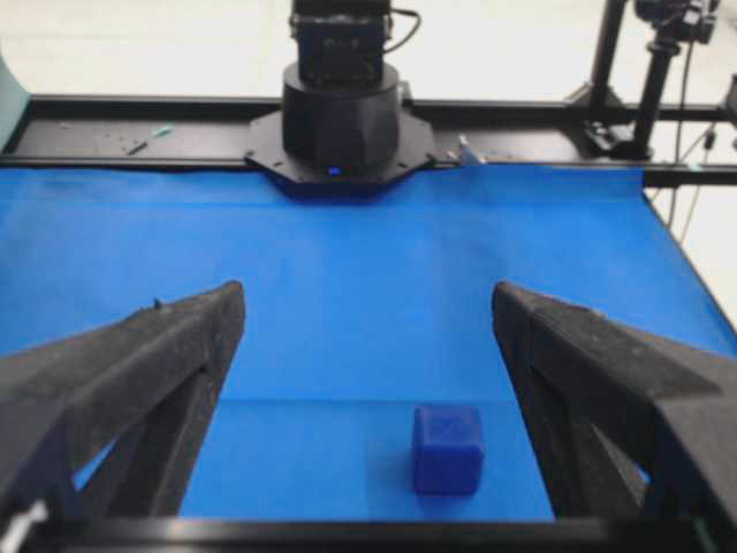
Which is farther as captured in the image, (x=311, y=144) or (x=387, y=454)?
(x=311, y=144)

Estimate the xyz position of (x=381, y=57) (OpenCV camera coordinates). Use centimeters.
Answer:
(2.5, -20.6, 70.3)

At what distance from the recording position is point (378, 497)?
1.430 ft

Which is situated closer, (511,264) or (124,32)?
(511,264)

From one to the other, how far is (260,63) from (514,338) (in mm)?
2324

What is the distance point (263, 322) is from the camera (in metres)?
0.567

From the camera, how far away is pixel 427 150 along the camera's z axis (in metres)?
0.754

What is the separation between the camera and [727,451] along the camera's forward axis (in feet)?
0.286

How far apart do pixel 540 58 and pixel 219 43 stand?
1.076 meters

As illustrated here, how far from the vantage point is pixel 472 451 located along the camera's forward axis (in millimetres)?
414

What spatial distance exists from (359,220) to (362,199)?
0.037 m

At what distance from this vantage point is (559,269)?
2.069 feet

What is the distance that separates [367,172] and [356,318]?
196mm

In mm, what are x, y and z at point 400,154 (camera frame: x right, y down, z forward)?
(45, -118, 745)

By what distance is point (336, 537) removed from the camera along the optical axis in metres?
0.080

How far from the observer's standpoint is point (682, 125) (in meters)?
0.856

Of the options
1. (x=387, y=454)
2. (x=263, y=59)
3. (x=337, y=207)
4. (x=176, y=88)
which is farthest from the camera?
(x=263, y=59)
